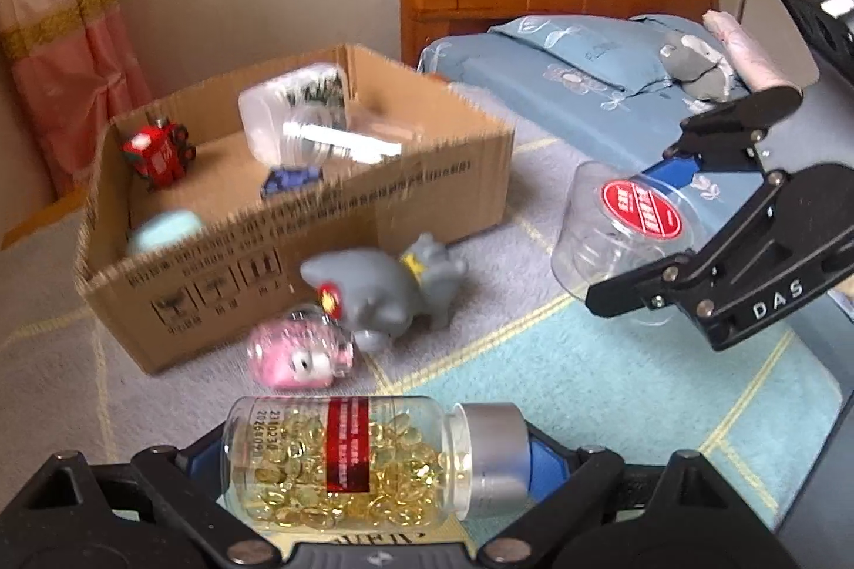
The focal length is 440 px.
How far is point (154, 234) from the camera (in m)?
0.24
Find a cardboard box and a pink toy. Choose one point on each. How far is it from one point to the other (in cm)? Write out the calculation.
Cardboard box: pixel (190, 298), depth ≈ 20.4 cm
Pink toy: pixel (301, 350), depth ≈ 20.5 cm
Gap across the image ≈ 6.2 cm
Depth gap = 20.5 - 20.4 = 0.1 cm
Straight-line distance = √(gap across the image² + depth gap²) = √(6.2² + 0.1²) = 6.2 cm
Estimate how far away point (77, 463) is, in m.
0.08
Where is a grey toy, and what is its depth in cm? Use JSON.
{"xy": [376, 292], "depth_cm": 19.2}
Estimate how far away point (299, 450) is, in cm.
12.0
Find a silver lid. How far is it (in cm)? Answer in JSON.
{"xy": [490, 433], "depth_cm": 12.4}
